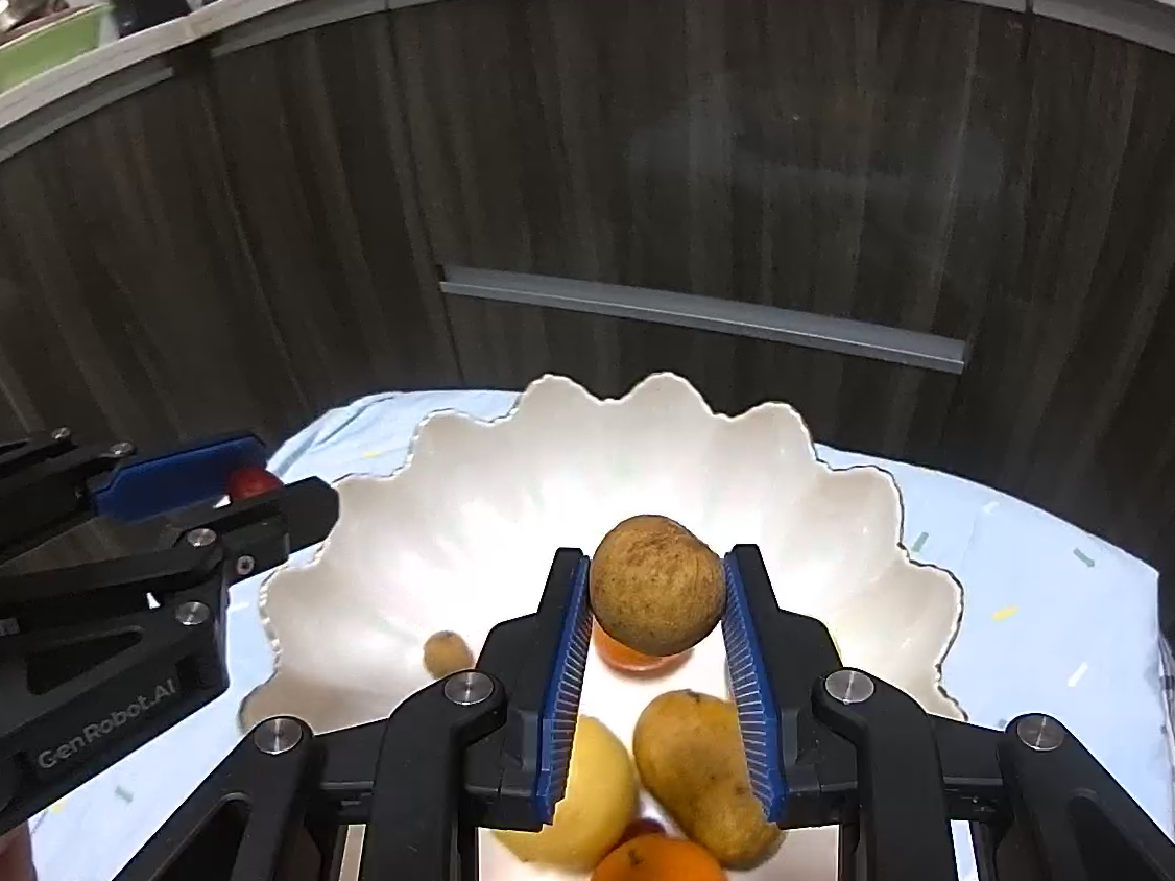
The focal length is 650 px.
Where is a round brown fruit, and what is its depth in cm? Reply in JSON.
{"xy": [658, 584], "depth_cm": 10.6}
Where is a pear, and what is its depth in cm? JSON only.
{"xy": [698, 764], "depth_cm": 20.3}
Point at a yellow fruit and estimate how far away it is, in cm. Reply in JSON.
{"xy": [589, 801], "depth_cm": 18.4}
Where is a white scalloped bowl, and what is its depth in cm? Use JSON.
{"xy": [396, 566], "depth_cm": 28.9}
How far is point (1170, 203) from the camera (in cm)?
39.3
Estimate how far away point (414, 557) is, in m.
0.297
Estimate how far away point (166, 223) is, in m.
0.664
